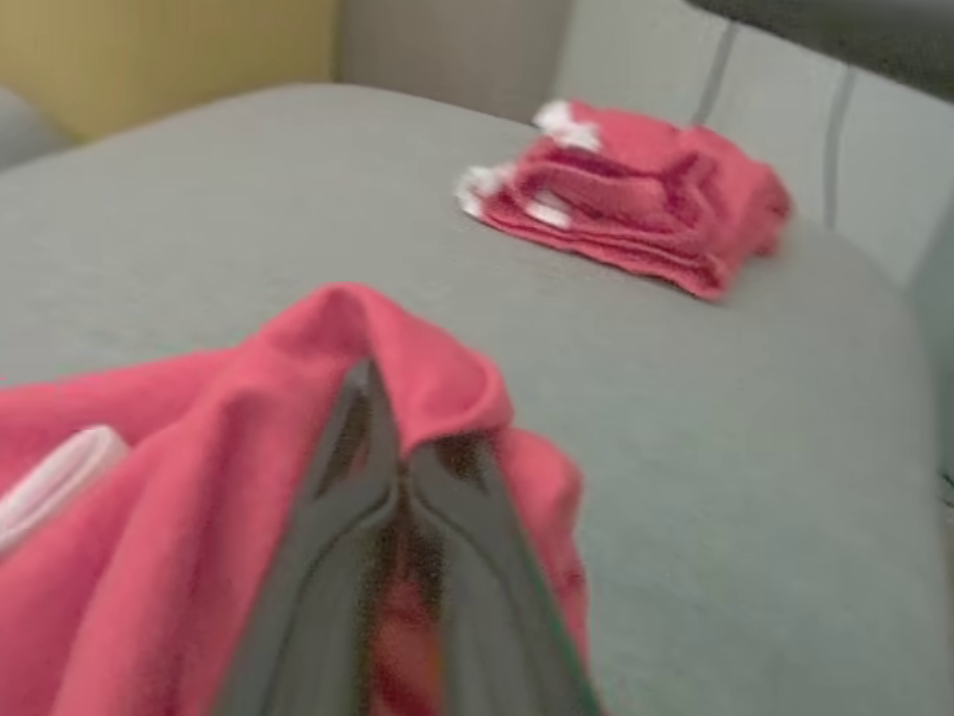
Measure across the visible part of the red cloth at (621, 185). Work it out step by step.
Real size ≈ 15.1 cm
Opposite edges: (525, 153), (779, 238)
Apparent size = sqrt((779 - 525)^2 + (238 - 153)^2) = 268 px
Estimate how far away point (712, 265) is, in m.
0.374
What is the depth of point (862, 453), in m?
0.293
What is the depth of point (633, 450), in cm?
27.3
